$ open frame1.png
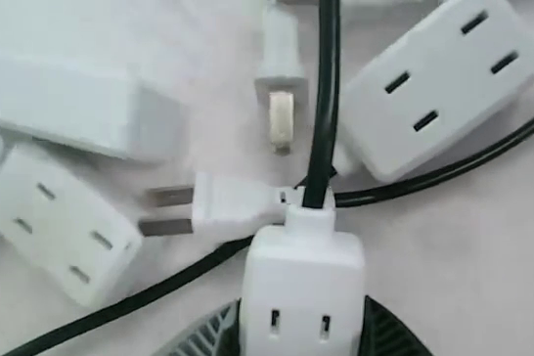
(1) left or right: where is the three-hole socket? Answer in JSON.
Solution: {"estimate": "right"}
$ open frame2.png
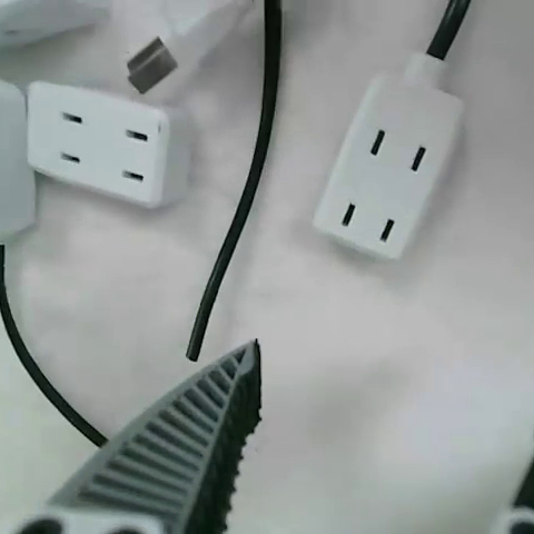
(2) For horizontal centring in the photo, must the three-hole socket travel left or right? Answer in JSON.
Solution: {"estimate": "right"}
